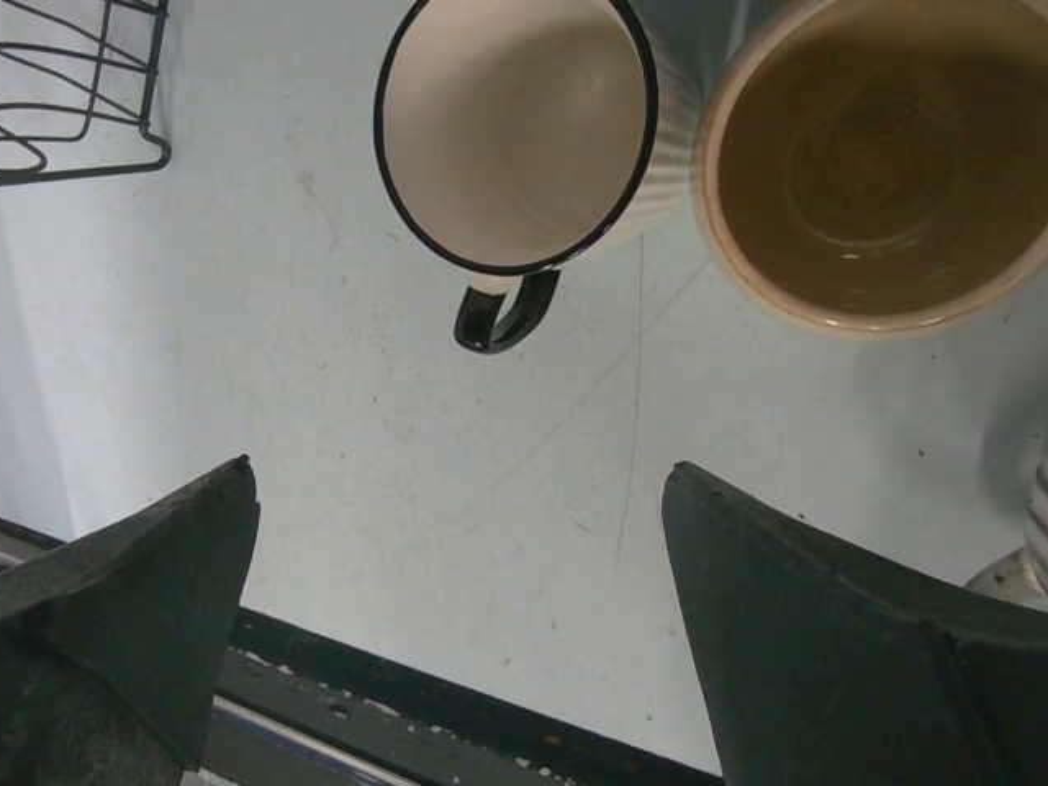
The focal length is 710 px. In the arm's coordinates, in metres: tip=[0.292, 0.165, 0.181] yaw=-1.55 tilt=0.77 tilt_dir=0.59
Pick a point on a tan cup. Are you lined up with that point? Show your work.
Tan cup: at (901, 143)
Where the gripper would land if lowered vertically: (654, 338)
Gap right in the picture ≈ 0.080 m
Gap up in the picture ≈ 0.075 m
Picture right, in the arm's axes = (cos(yaw), sin(yaw)) = (cos(-1.55), sin(-1.55)) = (0.021, -1.000)
Picture up, in the arm's axes = (-sin(yaw), cos(yaw)) = (1.000, 0.021)
Move = gap right × picture right + gap up × picture up = 0.080 × (0.021, -1.000) + 0.075 × (1.000, 0.021) = (0.077, -0.078) m
New position = tip + move = (0.292, 0.165) + (0.077, -0.078) = (0.369, 0.087) m
Length of the move = √(0.077² + (-0.078)²) = 0.110 m
Lined up (within 0.02 m)? 0.110 ≥ 0.02, so no
